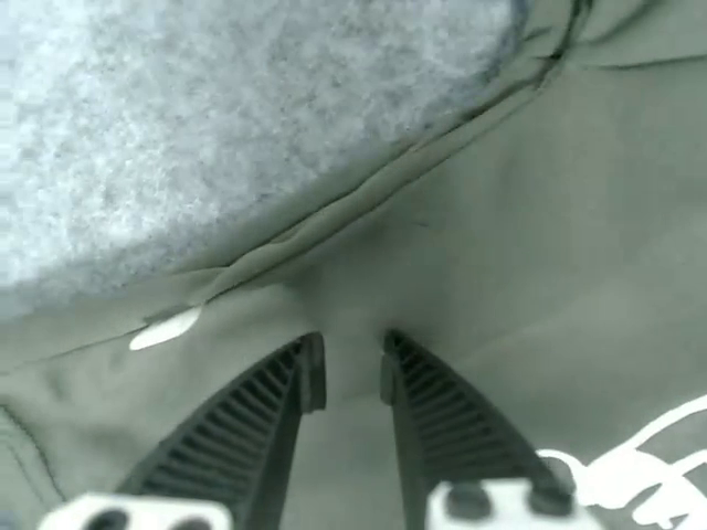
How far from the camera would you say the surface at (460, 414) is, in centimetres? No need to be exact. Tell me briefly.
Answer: The depth of the surface at (460, 414) is 10 centimetres.
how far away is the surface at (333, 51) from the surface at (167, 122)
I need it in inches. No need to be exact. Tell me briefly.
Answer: Going straight from the surface at (167, 122) to the surface at (333, 51) covers 2 inches.
